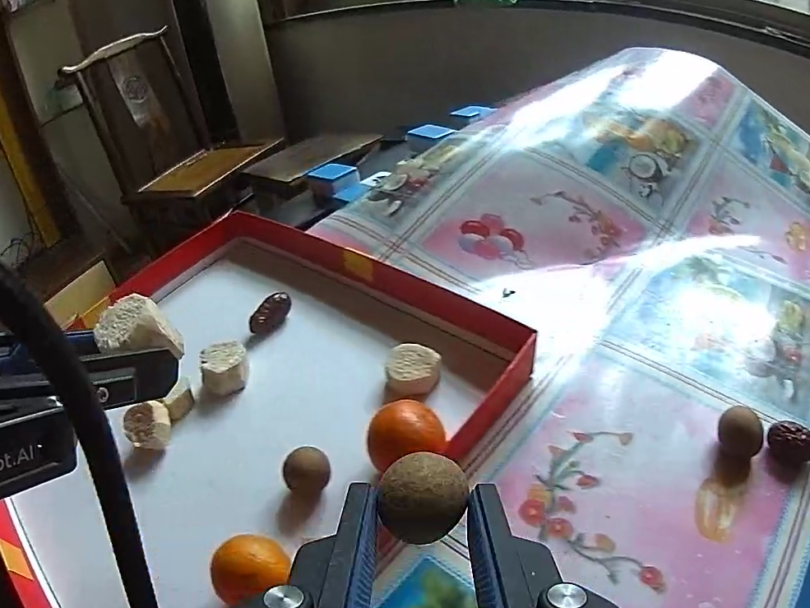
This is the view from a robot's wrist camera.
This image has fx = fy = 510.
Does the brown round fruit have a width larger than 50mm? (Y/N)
N

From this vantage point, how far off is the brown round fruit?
around 114mm

